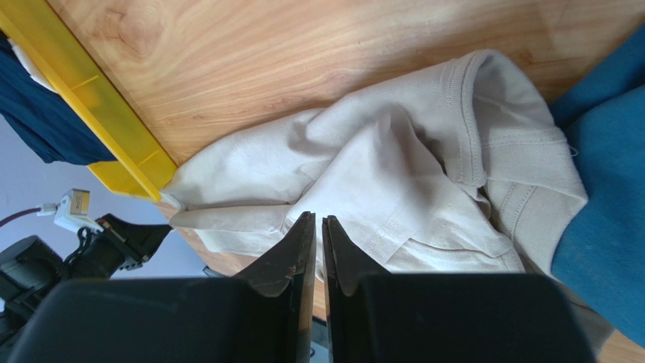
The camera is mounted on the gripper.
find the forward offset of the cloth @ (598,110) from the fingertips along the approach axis 0.028 m
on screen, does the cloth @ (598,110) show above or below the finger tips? Above
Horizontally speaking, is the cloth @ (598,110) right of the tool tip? Yes
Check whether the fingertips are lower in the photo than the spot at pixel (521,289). No
